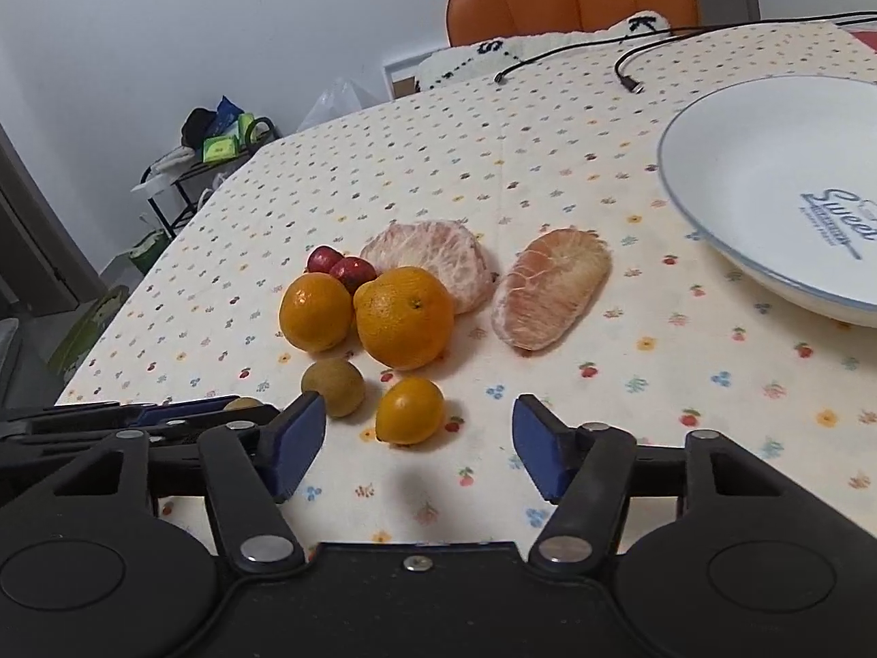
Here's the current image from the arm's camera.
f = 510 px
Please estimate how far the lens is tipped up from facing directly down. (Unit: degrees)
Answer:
49°
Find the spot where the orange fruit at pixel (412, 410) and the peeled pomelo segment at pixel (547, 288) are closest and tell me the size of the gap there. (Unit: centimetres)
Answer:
3.4 cm
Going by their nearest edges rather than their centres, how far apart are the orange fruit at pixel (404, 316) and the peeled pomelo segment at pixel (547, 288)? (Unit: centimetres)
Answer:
1.7 cm
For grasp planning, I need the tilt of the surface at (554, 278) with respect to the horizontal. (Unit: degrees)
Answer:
30°
